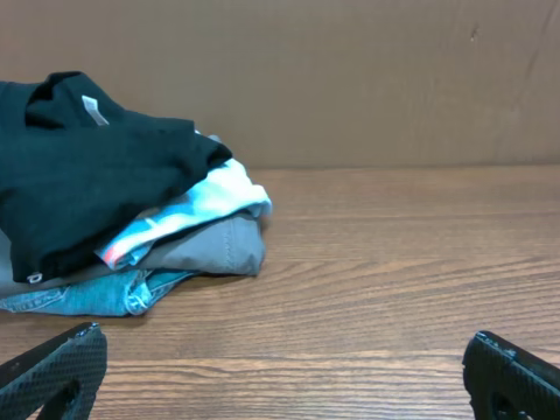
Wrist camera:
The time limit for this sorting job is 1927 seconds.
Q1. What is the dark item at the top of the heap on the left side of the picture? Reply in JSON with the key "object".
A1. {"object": "dark piece of clothing"}

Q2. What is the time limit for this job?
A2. The time limit is 1927 seconds.

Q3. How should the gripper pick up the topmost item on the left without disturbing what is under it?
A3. Pinch a loose fold of the fabric and lift it slowly straight up.

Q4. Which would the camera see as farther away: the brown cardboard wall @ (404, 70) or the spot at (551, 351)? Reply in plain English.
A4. The brown cardboard wall @ (404, 70), it's more distant.

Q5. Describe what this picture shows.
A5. A pile of clothes in dark, gray, blue-and-white and denim fabrics sits on the left of a wood-grain surface in front of a plain brown wall, with two gripper fingers at the bottom edges.

